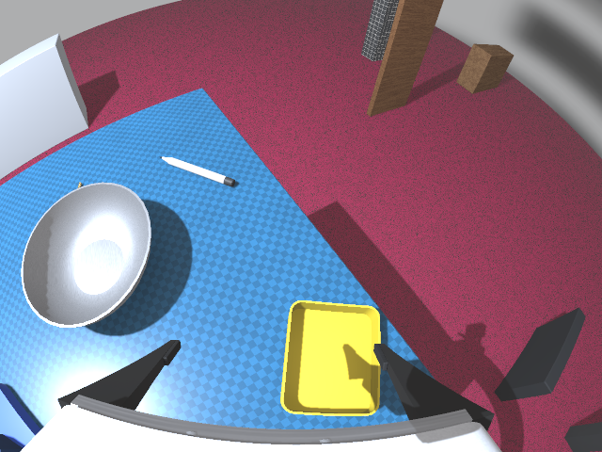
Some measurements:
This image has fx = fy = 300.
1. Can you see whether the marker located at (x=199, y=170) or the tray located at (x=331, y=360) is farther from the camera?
marker
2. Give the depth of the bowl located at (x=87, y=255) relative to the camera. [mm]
321
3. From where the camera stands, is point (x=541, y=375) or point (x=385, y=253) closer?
point (x=541, y=375)
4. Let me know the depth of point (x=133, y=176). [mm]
403
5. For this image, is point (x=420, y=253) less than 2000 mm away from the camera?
Yes.
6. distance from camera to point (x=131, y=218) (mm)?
338
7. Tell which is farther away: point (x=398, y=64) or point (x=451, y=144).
point (x=451, y=144)
